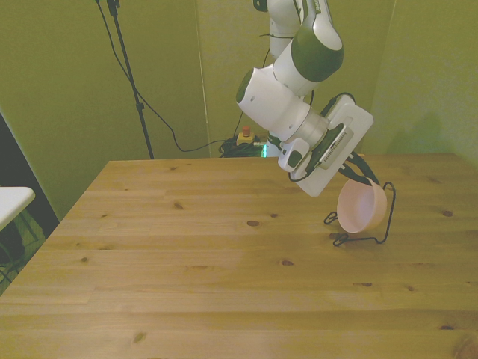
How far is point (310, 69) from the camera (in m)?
0.512
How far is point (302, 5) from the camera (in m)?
0.562
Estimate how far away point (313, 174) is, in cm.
58.7
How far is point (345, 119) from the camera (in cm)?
57.1
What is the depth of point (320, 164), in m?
0.584
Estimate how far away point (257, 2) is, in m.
0.824
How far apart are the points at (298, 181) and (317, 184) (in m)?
0.043
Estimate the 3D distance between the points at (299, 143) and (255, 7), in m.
0.517
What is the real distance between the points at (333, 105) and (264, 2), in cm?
42.7
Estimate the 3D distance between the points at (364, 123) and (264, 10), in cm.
49.2
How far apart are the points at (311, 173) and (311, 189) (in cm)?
3.3
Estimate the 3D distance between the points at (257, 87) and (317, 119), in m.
0.125
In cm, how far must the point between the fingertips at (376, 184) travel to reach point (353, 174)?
6.1
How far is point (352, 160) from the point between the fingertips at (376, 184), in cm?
8.1
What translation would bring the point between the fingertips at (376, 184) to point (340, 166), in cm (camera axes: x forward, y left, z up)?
-2.9, 8.5, 3.6
